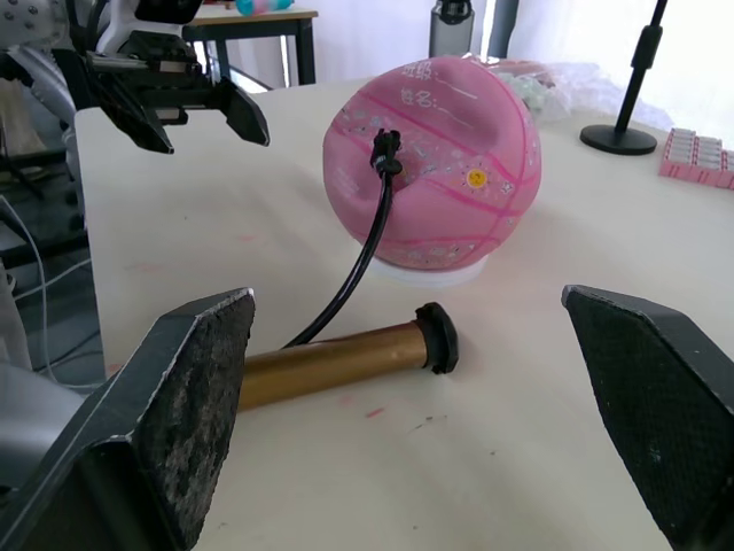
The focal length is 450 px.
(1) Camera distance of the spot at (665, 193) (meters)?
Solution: Close to 0.496m.
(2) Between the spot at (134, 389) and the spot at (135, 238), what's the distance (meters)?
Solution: Approximately 0.410m.
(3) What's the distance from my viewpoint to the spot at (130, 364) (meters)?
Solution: 0.065m, roughly.
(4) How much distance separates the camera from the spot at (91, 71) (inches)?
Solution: 11.3in, roughly.
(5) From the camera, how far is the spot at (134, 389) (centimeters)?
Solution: Estimated at 6.1cm.
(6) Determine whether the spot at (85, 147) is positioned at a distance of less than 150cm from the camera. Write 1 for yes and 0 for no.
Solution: 1
